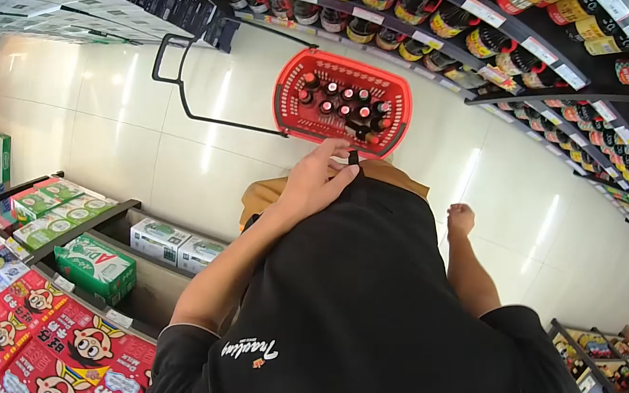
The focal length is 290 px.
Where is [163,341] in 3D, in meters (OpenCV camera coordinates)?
(-0.194, 0.175, 0.296)

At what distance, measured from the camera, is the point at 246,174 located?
135.9cm

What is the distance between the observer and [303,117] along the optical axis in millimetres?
1210

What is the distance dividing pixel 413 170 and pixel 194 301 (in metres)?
1.10

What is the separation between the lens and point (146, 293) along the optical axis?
0.92 metres

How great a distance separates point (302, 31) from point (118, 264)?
45.21 inches

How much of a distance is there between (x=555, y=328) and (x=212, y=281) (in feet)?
7.05

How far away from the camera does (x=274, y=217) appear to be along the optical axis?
1.328 ft

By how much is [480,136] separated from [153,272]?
1.58 m

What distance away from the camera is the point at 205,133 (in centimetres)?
128.8

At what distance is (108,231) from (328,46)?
1.29m

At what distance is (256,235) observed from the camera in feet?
1.28

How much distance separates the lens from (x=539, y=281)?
1351 millimetres

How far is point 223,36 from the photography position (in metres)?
1.07

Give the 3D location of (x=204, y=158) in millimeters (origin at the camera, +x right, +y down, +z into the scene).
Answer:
(-533, -188, 1329)

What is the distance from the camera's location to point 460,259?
0.50 meters

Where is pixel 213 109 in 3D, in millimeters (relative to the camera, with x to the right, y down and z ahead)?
(-499, -431, 1326)

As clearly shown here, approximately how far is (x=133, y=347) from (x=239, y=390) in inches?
24.96
